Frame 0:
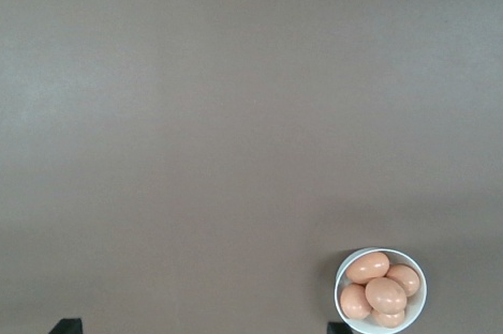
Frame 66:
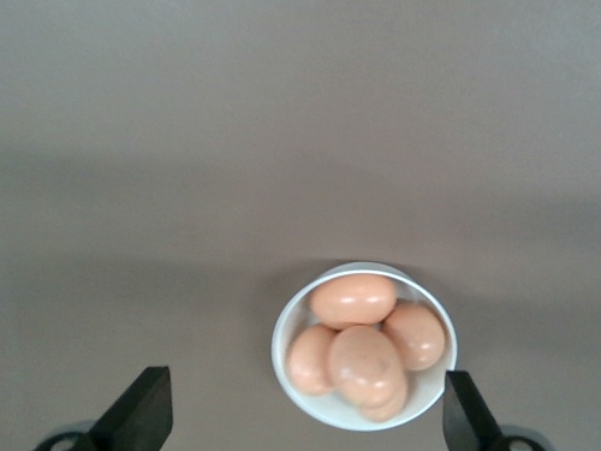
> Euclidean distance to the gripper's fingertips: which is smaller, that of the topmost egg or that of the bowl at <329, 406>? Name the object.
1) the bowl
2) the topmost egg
2
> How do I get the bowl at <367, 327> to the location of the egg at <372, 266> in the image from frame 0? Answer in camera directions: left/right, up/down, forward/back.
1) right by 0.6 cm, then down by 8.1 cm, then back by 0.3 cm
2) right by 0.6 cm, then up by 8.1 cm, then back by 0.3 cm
2
